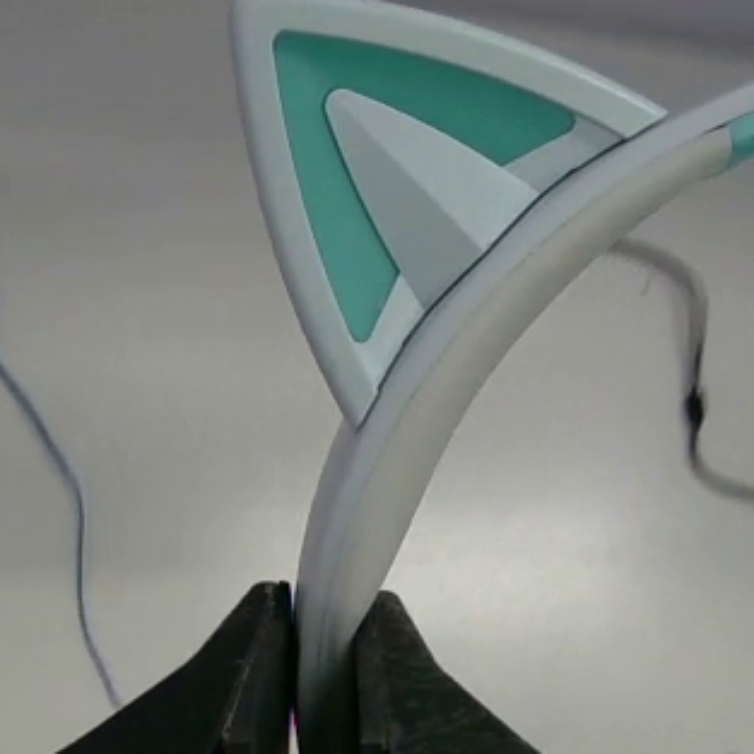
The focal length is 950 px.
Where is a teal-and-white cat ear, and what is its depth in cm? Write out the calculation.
Location: (408, 128)
Edges: (240, 1), (488, 247)
Size in the image = sqrt((488 - 240)^2 + (247 - 1)^2) = 349 px
Physical size ≈ 4.1 cm
Distance from the camera = focal length * physical size / size in the image = 950 * 4.1 / 349 = 11.2 cm
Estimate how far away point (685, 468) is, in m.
0.555
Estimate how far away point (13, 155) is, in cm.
52.0
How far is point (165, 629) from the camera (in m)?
0.466
